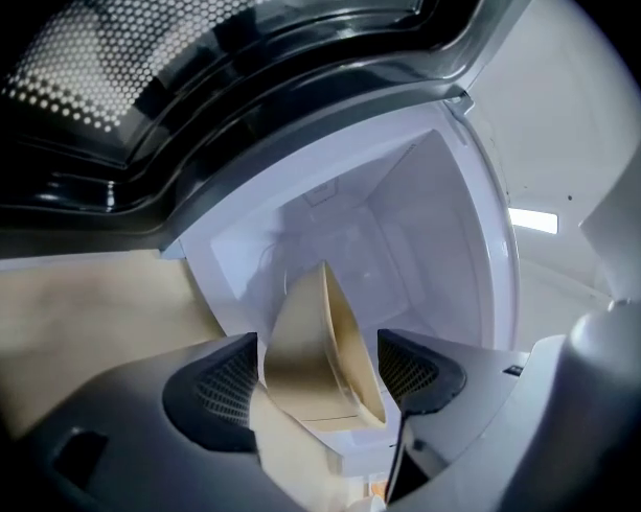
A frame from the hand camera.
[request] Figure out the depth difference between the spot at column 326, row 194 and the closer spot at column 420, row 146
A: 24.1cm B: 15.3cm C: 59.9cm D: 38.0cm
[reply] B
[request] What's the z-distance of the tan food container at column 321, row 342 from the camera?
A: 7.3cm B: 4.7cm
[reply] A
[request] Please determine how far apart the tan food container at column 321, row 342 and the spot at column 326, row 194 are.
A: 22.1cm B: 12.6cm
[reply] A
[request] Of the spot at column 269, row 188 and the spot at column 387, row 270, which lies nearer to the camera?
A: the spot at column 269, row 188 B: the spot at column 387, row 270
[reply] A
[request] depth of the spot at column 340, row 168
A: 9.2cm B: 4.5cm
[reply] A
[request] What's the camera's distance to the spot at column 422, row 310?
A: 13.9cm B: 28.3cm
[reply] B
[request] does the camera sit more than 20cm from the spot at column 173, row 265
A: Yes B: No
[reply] B
